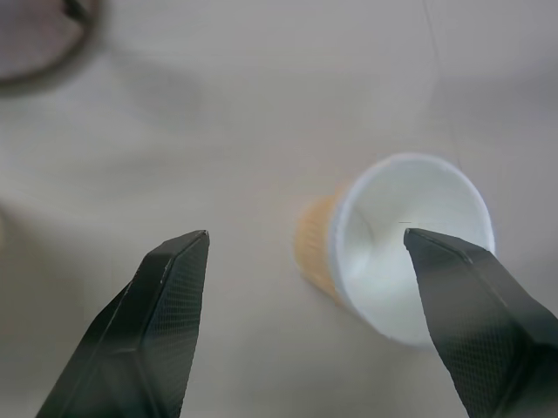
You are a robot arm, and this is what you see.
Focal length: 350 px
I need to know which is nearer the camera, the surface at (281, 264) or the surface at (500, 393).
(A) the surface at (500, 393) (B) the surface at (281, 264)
A
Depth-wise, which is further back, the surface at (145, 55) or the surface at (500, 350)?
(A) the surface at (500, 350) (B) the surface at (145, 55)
B
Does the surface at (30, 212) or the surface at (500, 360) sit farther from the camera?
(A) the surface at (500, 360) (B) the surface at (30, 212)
B
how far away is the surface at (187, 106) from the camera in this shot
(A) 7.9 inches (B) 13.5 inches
A
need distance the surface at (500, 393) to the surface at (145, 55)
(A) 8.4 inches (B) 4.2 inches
A
